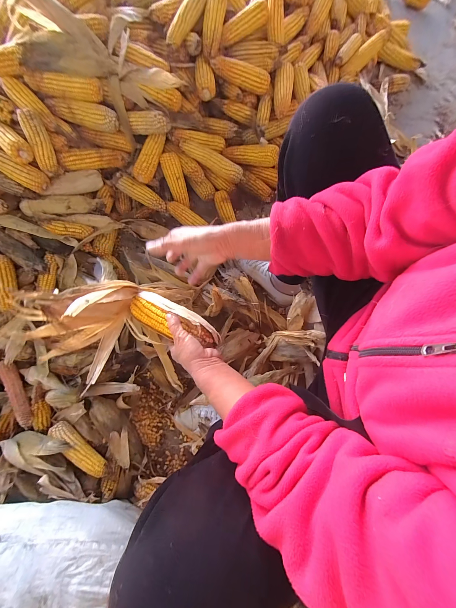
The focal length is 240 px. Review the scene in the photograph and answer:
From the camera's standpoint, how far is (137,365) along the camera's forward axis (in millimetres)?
613

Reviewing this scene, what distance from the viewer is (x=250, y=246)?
342mm

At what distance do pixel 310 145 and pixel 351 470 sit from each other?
14.98 inches

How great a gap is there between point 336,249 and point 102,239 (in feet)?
2.18

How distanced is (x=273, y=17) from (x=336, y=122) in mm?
751

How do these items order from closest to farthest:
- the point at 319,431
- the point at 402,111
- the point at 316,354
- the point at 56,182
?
1. the point at 319,431
2. the point at 316,354
3. the point at 56,182
4. the point at 402,111

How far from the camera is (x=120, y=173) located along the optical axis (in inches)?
28.14

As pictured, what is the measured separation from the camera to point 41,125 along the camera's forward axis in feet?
1.88

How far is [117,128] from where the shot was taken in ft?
2.15

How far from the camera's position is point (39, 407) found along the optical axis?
593 mm

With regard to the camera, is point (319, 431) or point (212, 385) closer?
point (319, 431)

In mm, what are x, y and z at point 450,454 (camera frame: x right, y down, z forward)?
(131, 89, 138)

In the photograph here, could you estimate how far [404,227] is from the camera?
0.24m

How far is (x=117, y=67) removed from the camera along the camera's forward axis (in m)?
0.61

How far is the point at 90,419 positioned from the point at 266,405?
535mm

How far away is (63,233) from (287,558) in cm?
77.2

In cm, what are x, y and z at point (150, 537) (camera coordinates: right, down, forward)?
(-7.8, 23.5, 23.5)

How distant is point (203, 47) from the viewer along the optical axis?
2.173 feet

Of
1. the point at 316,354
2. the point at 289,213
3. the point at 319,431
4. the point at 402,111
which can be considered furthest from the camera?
the point at 402,111

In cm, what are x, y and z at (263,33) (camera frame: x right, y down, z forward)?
(10.8, -82.0, 72.6)

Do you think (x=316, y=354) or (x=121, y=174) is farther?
(x=121, y=174)

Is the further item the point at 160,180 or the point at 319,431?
the point at 160,180

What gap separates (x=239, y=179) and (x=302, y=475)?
747mm
